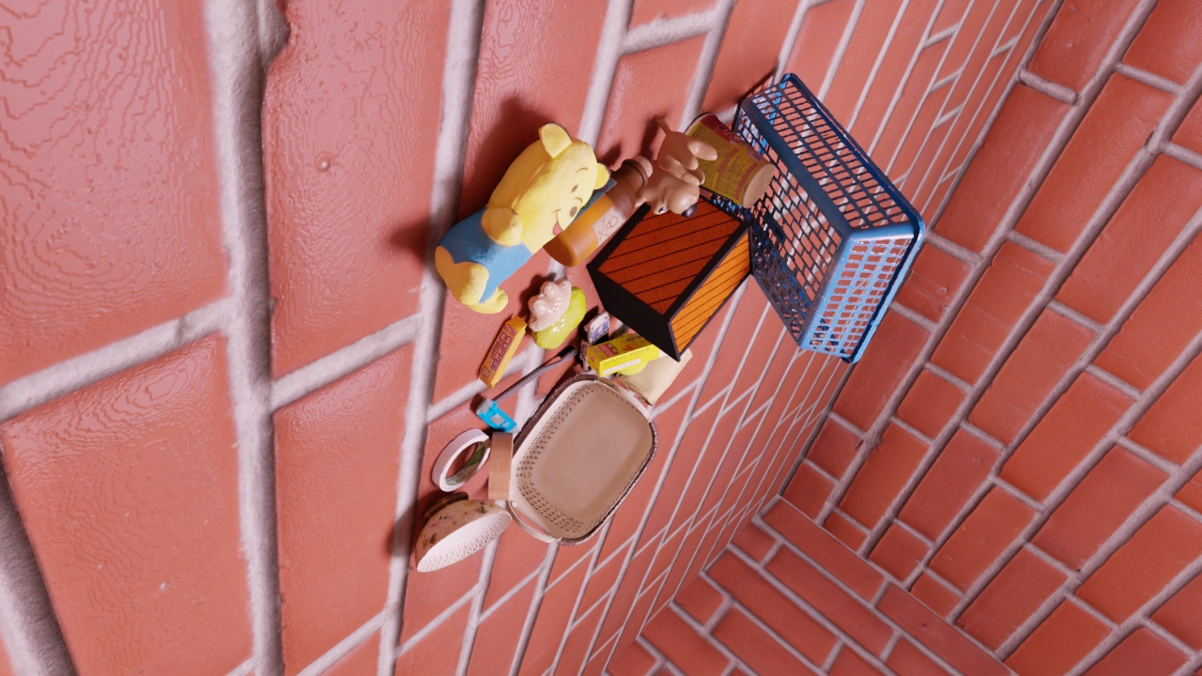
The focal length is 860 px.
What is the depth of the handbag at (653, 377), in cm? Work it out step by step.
Opposite edges: (689, 349), (646, 404)
Physical size ≈ 11.8 cm
Size in the image = √((689 − 646)² + (404 − 349)²) = 70 px
Depth = focal length × physical size ÷ size in the image = 860 × 11.8 ÷ 70 = 145.0 cm
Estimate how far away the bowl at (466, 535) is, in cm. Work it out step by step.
Opposite edges: (416, 570), (510, 514)
Physical size ≈ 15.0 cm
Size in the image = √((510 − 416)² + (570 − 514)²) = 109 px
Depth = focal length × physical size ÷ size in the image = 860 × 15.0 ÷ 109 = 118.3 cm
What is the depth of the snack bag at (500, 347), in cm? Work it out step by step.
Opposite edges: (520, 316), (484, 383)
Physical size ≈ 9.4 cm
Size in the image = √((520 − 484)² + (383 − 316)²) = 76 px
Depth = focal length × physical size ÷ size in the image = 860 × 9.4 ÷ 76 = 106.4 cm
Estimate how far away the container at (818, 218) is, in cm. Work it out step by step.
Opposite edges: (732, 124), (890, 304)
Physical size ≈ 33.3 cm
Size in the image = √((890 − 732)² + (304 − 124)²) = 240 px
Depth = focal length × physical size ÷ size in the image = 860 × 33.3 ÷ 240 = 119.3 cm
